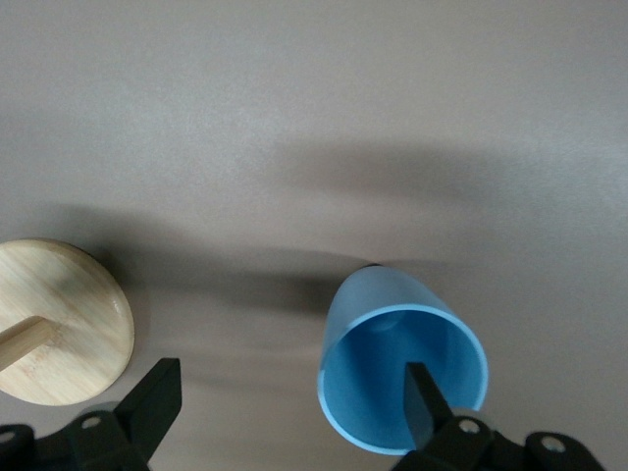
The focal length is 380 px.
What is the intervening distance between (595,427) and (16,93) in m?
0.486

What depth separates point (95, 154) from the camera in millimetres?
258

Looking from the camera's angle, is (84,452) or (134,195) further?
(134,195)

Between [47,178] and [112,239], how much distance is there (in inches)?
2.36

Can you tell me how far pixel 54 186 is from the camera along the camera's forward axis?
264 mm

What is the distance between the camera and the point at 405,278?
0.234 meters

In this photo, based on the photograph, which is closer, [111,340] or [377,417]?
[377,417]

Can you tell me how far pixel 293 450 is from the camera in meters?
0.308

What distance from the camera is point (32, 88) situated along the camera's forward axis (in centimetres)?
25.0

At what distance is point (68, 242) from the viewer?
27.3 centimetres

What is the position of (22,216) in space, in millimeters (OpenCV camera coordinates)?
(-211, -17, 270)

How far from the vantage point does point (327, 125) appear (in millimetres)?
250

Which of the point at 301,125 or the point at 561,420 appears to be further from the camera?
the point at 561,420

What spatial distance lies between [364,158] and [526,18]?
0.130 m

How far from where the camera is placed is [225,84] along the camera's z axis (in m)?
0.246

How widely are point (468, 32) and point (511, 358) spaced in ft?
0.756

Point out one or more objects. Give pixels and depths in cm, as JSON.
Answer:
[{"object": "cup", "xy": [392, 324], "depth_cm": 27.9}, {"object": "rod", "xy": [24, 340], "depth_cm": 25.4}]

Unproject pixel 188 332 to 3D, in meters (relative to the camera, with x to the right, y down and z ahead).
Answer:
(-0.097, 0.070, 0.286)
